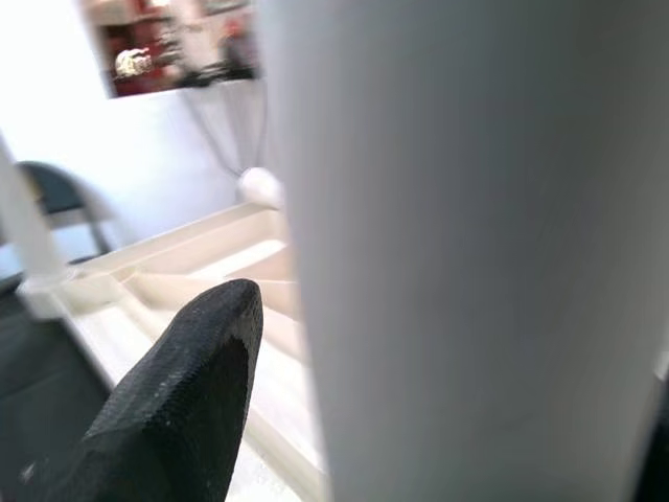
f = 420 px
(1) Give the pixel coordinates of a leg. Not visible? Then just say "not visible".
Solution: (471,251)
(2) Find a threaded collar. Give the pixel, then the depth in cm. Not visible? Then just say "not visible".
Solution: not visible
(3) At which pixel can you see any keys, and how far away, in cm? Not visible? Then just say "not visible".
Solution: not visible
